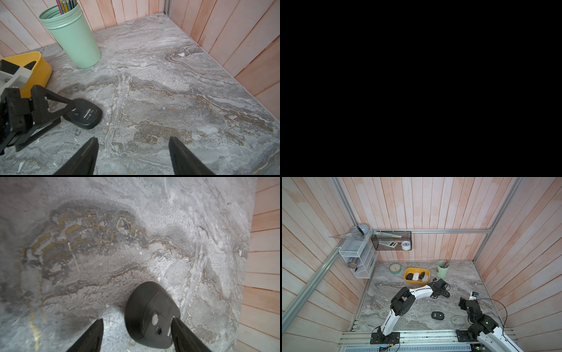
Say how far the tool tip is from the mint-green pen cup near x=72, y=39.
31.9 centimeters
